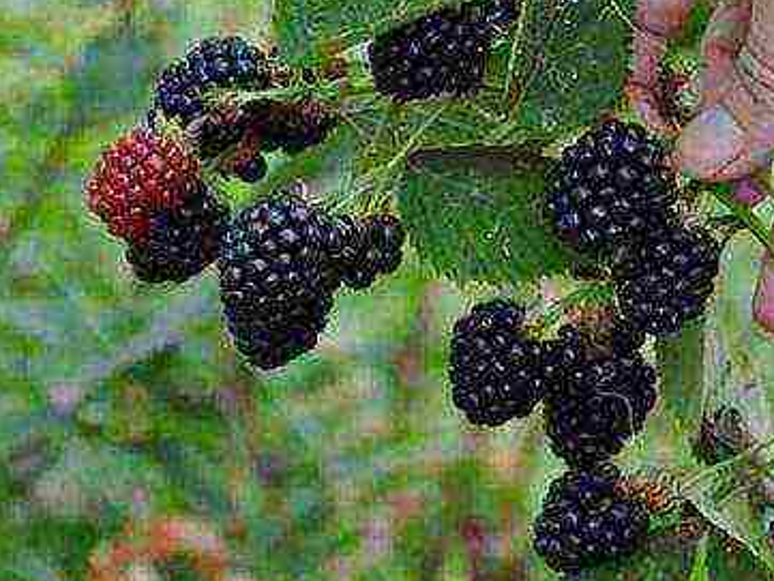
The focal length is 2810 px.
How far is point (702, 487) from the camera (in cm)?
45.7
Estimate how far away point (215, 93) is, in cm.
42.8
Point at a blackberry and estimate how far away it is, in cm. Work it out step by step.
Pixel: (275, 279)
Endpoints: (273, 367), (279, 194)
Size in the image = √((279 − 273)² + (367 − 194)²) = 173 px
Real size ≈ 2.6 cm
Distance from the camera = focal length × real size / size in the image = 2810 × 2.6 / 173 = 42.2 cm
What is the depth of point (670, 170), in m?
0.439
